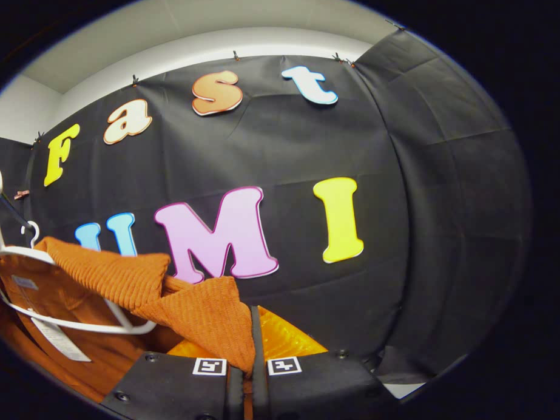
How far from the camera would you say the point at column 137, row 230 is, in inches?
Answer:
I'd estimate 19.6in.
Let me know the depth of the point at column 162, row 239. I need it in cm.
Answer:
I'd say 51.3cm.
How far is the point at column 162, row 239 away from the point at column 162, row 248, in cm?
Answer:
They're about 3.3cm apart.
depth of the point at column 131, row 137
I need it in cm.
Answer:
It's 51.2cm away.
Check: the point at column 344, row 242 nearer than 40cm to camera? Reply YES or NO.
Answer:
NO.
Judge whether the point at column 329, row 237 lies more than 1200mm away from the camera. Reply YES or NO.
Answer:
NO.
